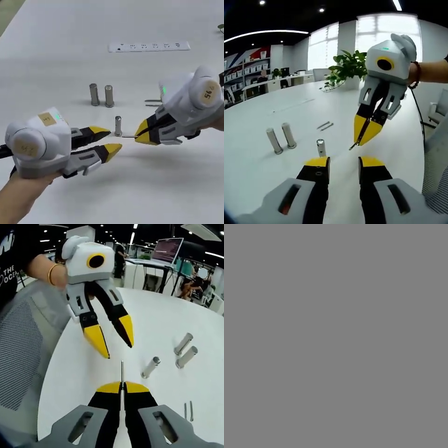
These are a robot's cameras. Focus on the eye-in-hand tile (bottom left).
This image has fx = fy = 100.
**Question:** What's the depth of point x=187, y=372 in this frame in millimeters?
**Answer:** Around 179 millimetres.

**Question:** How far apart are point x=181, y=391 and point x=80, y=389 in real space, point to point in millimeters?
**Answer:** Best guess: 209 millimetres.

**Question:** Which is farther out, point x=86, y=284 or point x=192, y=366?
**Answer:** Point x=192, y=366, I'd say.

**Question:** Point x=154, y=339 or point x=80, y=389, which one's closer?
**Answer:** Point x=80, y=389, it seems.

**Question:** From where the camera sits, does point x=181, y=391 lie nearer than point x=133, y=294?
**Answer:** yes

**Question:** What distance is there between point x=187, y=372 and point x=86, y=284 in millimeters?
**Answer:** Around 289 millimetres, point to point.

